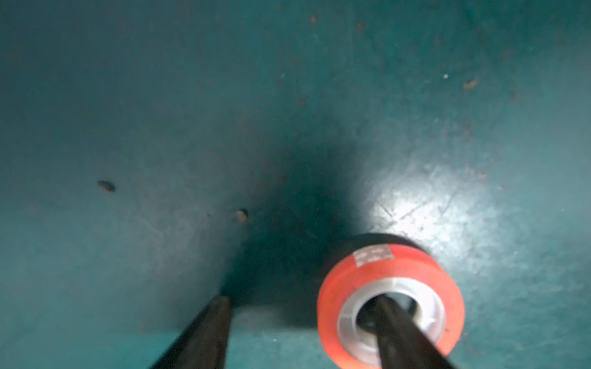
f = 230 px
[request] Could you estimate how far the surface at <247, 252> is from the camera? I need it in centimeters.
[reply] Around 8.8 centimeters.
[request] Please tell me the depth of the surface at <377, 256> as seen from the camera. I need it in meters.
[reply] Around 0.077 meters.
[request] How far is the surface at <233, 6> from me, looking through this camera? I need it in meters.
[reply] Around 0.065 meters.
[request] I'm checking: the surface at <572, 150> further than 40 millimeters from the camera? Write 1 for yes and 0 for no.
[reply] 1
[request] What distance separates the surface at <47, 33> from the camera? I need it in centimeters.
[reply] Around 7.0 centimeters.
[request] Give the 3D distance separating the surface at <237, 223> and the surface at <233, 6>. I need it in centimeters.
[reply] Around 6.3 centimeters.
